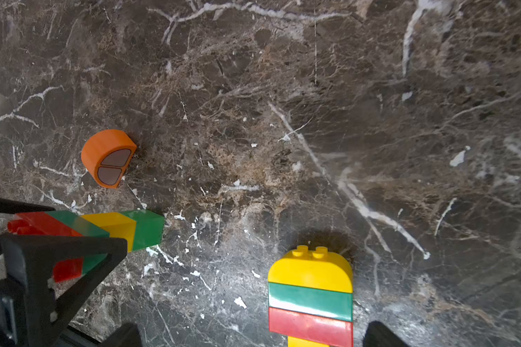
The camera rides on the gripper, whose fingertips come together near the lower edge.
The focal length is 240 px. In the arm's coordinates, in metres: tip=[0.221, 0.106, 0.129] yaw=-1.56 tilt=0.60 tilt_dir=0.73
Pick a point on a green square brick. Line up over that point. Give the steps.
Green square brick: at (149, 226)
Spot straight below the gripper: (303, 270)
Error right in the image ≈ -0.173 m
Error up in the image ≈ 0.021 m
Image right, in the arm's axes = (cos(yaw), sin(yaw)) = (cos(-1.56), sin(-1.56)) = (0.011, -1.000)
Image up, in the arm's axes = (-sin(yaw), cos(yaw)) = (1.000, 0.011)
Move = error right * image right + error up * image up = -0.173 * (0.011, -1.000) + 0.021 * (1.000, 0.011) = (0.019, 0.173) m
Target = tip + move = (0.221, 0.106) + (0.019, 0.173) = (0.240, 0.279) m
Distance to move = sqrt(0.019^2 + 0.173^2) = 0.174 m
Lined up before moving (within 0.02 m)? 0.174 >= 0.02, so no
